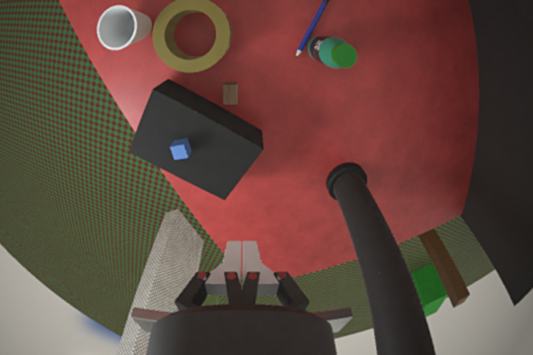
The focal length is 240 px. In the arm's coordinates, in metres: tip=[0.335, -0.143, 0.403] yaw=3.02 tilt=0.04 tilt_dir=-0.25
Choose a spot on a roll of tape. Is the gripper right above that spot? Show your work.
Roll of tape: at (168, 37)
Spot straight below the gripper: (248, 101)
Gap right in the picture ≈ -0.119 m
Gap up in the picture ≈ 0.116 m
Picture right, in the arm's axes = (cos(yaw), sin(yaw)) = (cos(3.02), sin(3.02)) = (-0.993, 0.121)
Picture up, in the arm's axes = (-sin(yaw), cos(yaw)) = (-0.121, -0.993)
Move = gap right × picture right + gap up × picture up = -0.119 × (-0.993, 0.121) + 0.116 × (-0.121, -0.993) = (0.104, -0.130) m
Goal = tip + move = (0.335, -0.143) + (0.104, -0.130) = (0.439, -0.273) m
Distance to move = √(0.104² + (-0.130)²) = 0.166 m
Lined up (within 0.02 m)? 0.166 ≥ 0.02, so no
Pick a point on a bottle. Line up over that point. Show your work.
Bottle: at (332, 51)
Spot straight below the gripper: (248, 101)
Gap right in the picture ≈ 0.103 m
Gap up in the picture ≈ 0.100 m
Picture right, in the arm's axes = (cos(yaw), sin(yaw)) = (cos(3.02), sin(3.02)) = (-0.993, 0.121)
Picture up, in the arm's axes = (-sin(yaw), cos(yaw)) = (-0.121, -0.993)
Move = gap right × picture right + gap up × picture up = 0.103 × (-0.993, 0.121) + 0.100 × (-0.121, -0.993) = (-0.114, -0.087) m
Goal = tip + move = (0.335, -0.143) + (-0.114, -0.087) = (0.221, -0.230) m
Distance to move = √((-0.114)² + (-0.087)²) = 0.143 m
Lined up before the move (within 0.02 m)? 0.143 ≥ 0.02, so no
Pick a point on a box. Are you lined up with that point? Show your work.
Box: at (206, 136)
Spot straight below the gripper: (248, 101)
Gap right in the picture ≈ -0.061 m
Gap up in the picture ≈ -0.034 m
Picture right, in the arm's axes = (cos(yaw), sin(yaw)) = (cos(3.02), sin(3.02)) = (-0.993, 0.121)
Picture up, in the arm's axes = (-sin(yaw), cos(yaw)) = (-0.121, -0.993)
Move = gap right × picture right + gap up × picture up = -0.061 × (-0.993, 0.121) + (-0.034) × (-0.121, -0.993) = (0.065, 0.026) m
Goal = tip + move = (0.335, -0.143) + (0.065, 0.026) = (0.400, -0.117) m
Distance to move = √(0.065² + 0.026²) = 0.070 m
Lined up (within 0.02 m)? 0.070 ≥ 0.02, so no
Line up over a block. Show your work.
Block: at (230, 93)
Spot straight below the gripper: (248, 101)
Gap right in the picture ≈ -0.028 m
Gap up in the picture ≈ 0.022 m
Picture right, in the arm's axes = (cos(yaw), sin(yaw)) = (cos(3.02), sin(3.02)) = (-0.993, 0.121)
Picture up, in the arm's axes = (-sin(yaw), cos(yaw)) = (-0.121, -0.993)
Move = gap right × picture right + gap up × picture up = -0.028 × (-0.993, 0.121) + 0.022 × (-0.121, -0.993) = (0.025, -0.025) m
Goal = tip + move = (0.335, -0.143) + (0.025, -0.025) = (0.360, -0.168) m
Distance to move = √(0.025² + (-0.025)²) = 0.035 m
Lined up before the move (within 0.02 m)? 0.035 ≥ 0.02, so no
